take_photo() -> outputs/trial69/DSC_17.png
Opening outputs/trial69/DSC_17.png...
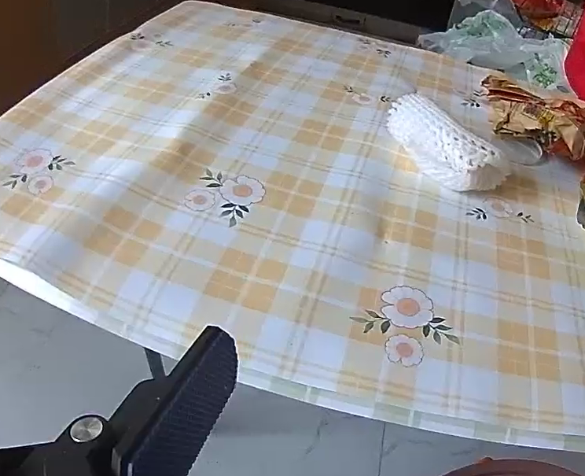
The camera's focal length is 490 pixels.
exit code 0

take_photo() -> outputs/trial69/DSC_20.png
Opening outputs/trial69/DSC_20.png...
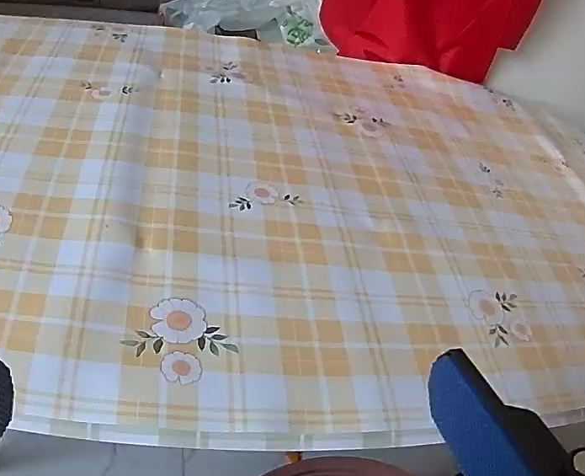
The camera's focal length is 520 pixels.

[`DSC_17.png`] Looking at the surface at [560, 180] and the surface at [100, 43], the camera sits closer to the surface at [560, 180].
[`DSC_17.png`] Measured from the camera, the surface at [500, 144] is 20.3in away.
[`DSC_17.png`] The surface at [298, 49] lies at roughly 25.5in from the camera.
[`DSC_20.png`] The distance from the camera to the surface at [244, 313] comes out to 14.4in.
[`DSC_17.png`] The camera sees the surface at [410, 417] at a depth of 11.2in.
